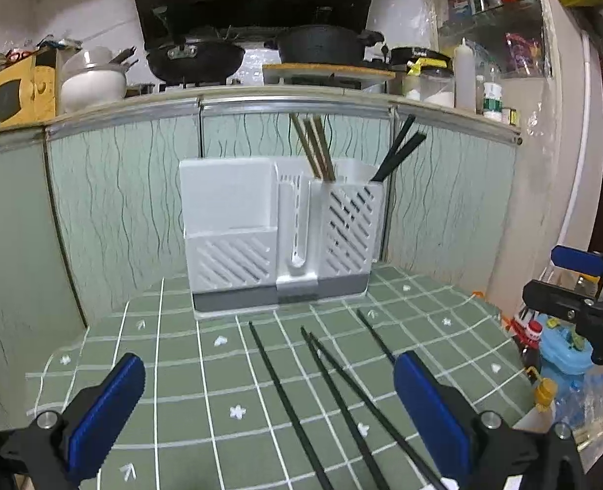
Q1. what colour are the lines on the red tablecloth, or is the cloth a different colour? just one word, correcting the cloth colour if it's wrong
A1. green

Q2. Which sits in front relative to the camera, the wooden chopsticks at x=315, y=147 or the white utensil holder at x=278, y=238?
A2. The wooden chopsticks is closer to the camera.

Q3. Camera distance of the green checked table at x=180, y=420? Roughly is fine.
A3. About 21 centimeters.

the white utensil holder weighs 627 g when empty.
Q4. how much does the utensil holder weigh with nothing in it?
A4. 627 g

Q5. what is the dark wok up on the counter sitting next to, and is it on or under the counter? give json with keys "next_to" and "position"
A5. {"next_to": "black pot", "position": "on"}

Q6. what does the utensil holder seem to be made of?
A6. it looks like it's made of plastic.

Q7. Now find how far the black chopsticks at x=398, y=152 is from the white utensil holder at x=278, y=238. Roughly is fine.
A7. Close to 18 centimeters.

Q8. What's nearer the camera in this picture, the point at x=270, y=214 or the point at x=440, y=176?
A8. The point at x=270, y=214 is in front.

